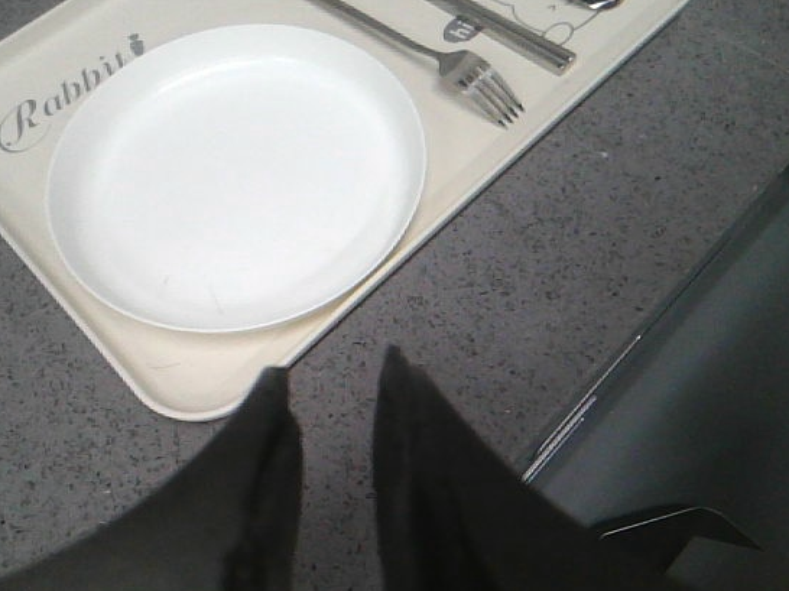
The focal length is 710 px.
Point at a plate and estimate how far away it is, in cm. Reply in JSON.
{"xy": [234, 178], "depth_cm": 35.8}
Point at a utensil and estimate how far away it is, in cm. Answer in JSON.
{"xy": [466, 72], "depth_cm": 36.3}
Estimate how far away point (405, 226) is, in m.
0.320
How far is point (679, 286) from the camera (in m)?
0.316
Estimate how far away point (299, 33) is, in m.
0.383
